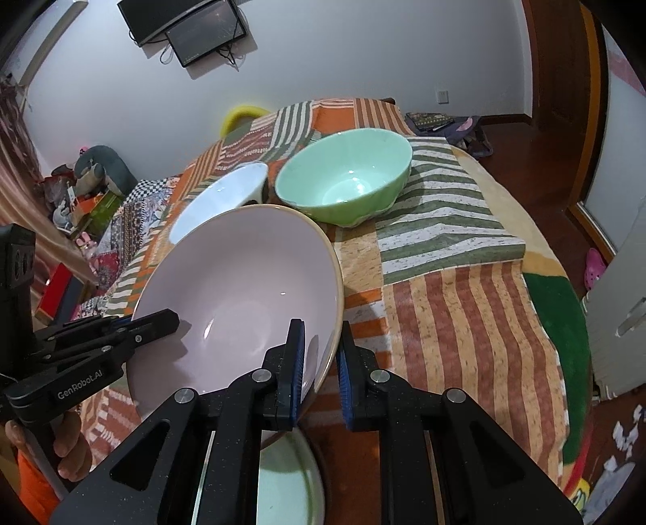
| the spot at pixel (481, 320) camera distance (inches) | 5.6 |
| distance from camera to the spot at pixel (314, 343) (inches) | 4.9 |
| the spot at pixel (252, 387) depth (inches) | 2.8 |
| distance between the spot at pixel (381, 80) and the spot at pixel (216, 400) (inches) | 64.4 |
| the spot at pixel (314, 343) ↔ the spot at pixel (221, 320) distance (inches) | 3.5 |
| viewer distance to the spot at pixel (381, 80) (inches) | 45.0 |
